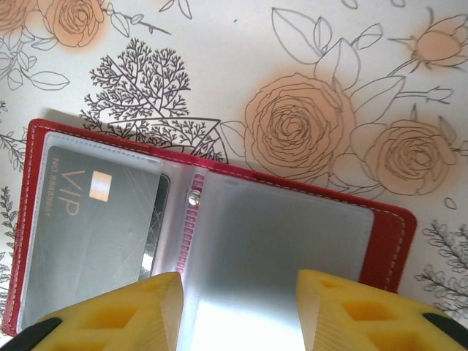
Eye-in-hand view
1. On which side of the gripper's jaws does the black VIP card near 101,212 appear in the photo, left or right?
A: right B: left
B
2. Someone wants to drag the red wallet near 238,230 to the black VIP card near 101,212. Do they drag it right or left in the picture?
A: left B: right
A
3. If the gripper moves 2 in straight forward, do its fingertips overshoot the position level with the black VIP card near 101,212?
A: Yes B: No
A
